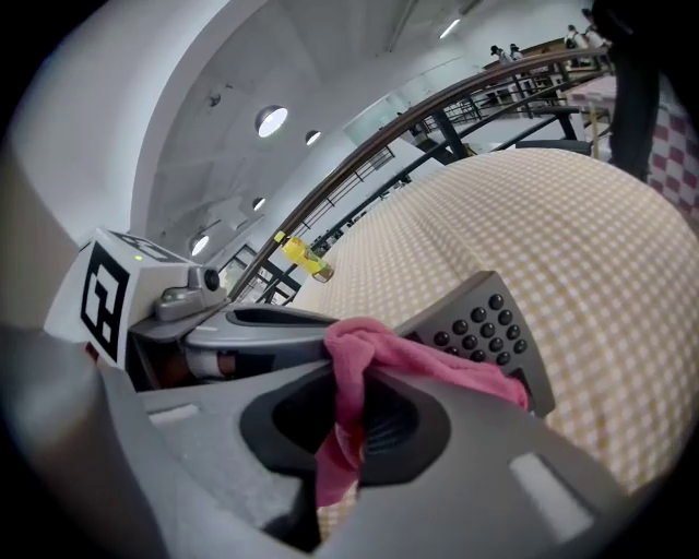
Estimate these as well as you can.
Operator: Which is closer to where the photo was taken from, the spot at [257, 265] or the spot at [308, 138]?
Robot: The spot at [257, 265].
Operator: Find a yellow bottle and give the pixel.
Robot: [304, 256]
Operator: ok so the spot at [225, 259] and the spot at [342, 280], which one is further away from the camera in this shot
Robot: The spot at [225, 259].
